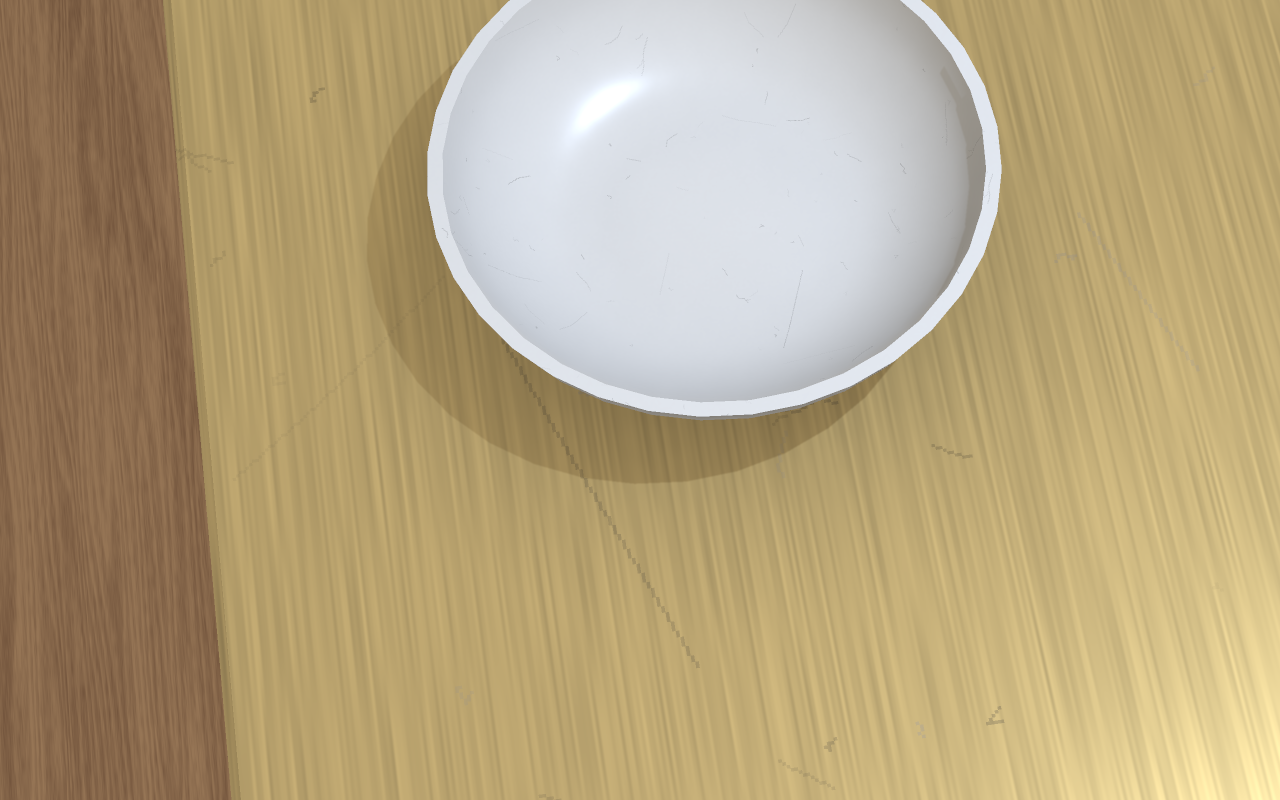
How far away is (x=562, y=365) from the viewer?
575 millimetres

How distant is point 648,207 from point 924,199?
0.055 metres

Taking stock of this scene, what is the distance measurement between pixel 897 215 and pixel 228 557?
148 millimetres

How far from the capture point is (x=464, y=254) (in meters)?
0.590

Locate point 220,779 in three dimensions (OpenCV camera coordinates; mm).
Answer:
(-171, 155, 1251)

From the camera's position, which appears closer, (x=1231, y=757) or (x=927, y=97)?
(x=1231, y=757)

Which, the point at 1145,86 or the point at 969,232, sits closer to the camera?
the point at 969,232

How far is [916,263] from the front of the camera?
1.971 feet

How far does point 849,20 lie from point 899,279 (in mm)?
57

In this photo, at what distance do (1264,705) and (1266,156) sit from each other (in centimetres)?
12.0

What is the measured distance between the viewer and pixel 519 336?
57.8cm

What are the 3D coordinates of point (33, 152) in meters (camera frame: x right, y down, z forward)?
(-0.276, -0.113, 1.393)

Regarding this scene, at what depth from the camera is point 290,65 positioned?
64.0 centimetres

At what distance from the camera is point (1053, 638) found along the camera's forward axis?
0.575m

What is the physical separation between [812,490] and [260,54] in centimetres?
15.3

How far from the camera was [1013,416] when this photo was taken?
1.958ft

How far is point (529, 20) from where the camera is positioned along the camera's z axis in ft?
2.019

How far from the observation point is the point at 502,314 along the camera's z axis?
0.587m

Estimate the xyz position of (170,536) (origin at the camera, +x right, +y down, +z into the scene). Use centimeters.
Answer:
(-20.0, 5.8, 130.2)

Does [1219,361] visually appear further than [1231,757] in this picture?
Yes

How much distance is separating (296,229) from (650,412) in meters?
0.094
